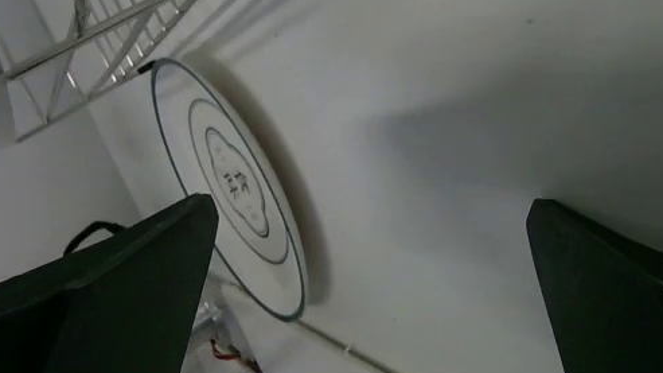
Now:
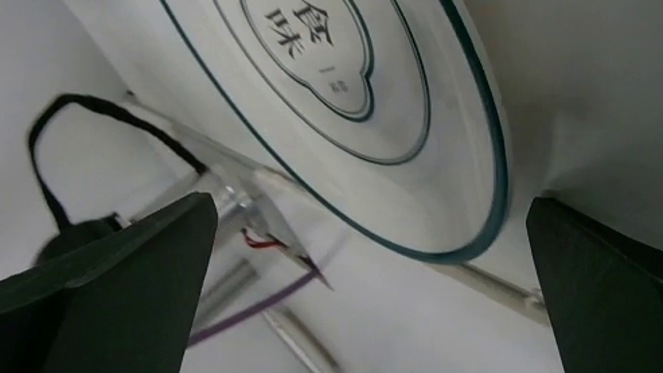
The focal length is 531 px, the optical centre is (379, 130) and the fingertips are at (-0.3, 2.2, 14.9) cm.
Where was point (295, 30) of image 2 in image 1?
[235, 184]
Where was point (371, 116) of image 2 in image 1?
[271, 232]
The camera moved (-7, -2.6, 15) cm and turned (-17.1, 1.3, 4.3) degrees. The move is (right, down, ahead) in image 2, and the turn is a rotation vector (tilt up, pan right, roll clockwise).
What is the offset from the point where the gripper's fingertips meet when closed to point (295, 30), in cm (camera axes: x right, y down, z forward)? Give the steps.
Same point in image 1: (235, 184)
Lens distortion: small
With the camera's turn undone = (235, 184) rotated by (17.1, -1.3, -4.3) degrees = (219, 35)
Parallax in x = 219 - 295 = -76 px
Pixels from centre = 219 - 379 = -160 px
Depth = (focal length · move right - pixels from centre · move ahead) / parallax = (531 · (-7) - (-160) · 15) / (-76) = (-3717 - (-2400)) / (-76) = -1317 / (-76) = 17.3 cm
Right of the camera = (x - centre x) · depth / focal length = (295 - 379) · 17.3 / 531 = -2.7 cm
Down from the camera = (y - centre y) · depth / focal length = (30 - 130) · 17.3 / 531 = -3.3 cm
Offset = (right, down, depth) - fingertips = (-2.7, -3.3, 17.3) - (-0.3, 2.2, 14.9) = (-2.4, -5.5, 2.4) cm
Between the fingers? no
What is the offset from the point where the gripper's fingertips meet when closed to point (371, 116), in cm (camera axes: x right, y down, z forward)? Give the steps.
Same point in image 1: (271, 232)
Lens distortion: small
With the camera's turn undone = (271, 232) rotated by (17.1, -1.3, -4.3) degrees = (262, 81)
Parallax in x = 262 - 371 = -109 px
Pixels from centre = 262 - 379 = -117 px
Depth = (focal length · move right - pixels from centre · move ahead) / parallax = (531 · (-7) - (-117) · 15) / (-109) = (-3717 - (-1755)) / (-109) = -1962 / (-109) = 18.0 cm
Right of the camera = (x - centre x) · depth / focal length = (371 - 379) · 18.0 / 531 = -0.3 cm
Down from the camera = (y - centre y) · depth / focal length = (116 - 130) · 18.0 / 531 = -0.5 cm
Offset = (right, down, depth) - fingertips = (-0.3, -0.5, 18.0) - (-0.3, 2.2, 14.9) = (0.0, -2.7, 3.1) cm
Between the fingers? no
